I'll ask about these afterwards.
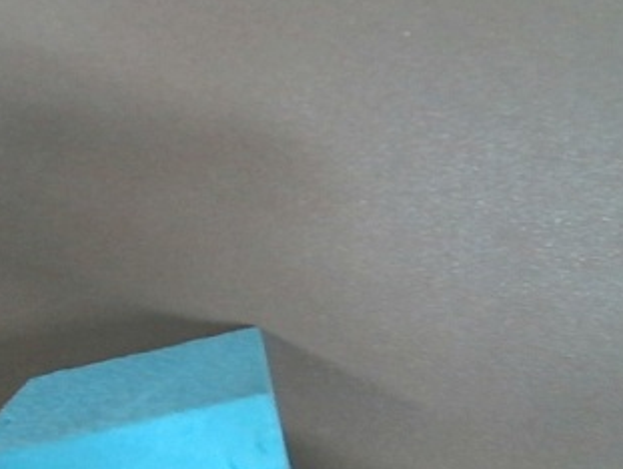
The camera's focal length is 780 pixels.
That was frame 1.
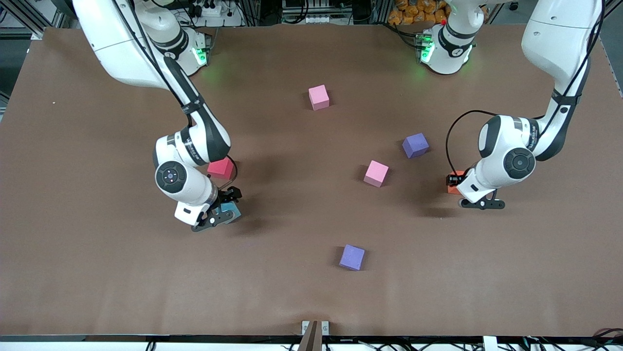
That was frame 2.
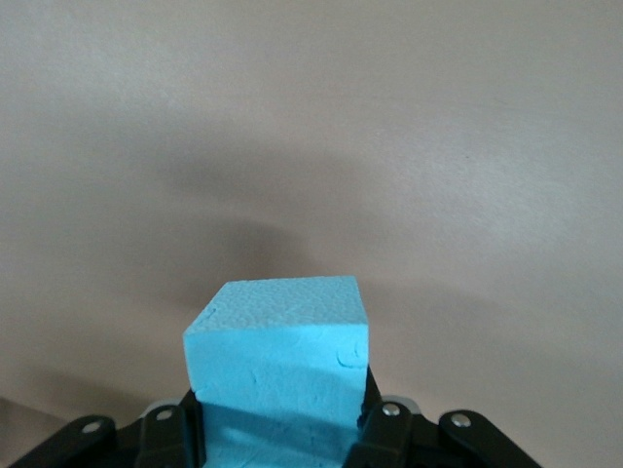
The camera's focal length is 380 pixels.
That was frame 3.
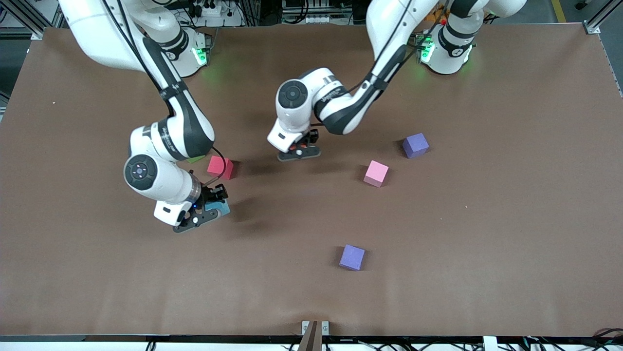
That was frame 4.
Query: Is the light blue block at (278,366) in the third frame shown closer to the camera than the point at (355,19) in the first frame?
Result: Yes.
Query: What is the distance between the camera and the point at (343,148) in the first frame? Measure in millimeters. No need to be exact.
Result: Approximately 183 millimetres.
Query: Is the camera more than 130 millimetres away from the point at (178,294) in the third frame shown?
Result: Yes.
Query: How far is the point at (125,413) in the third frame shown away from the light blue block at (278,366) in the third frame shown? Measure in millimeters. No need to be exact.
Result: Approximately 268 millimetres.
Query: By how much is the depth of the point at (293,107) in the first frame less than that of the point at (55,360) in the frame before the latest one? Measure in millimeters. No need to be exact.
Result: 128 millimetres.
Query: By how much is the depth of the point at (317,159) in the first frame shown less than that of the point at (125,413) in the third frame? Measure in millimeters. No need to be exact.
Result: 128 millimetres.
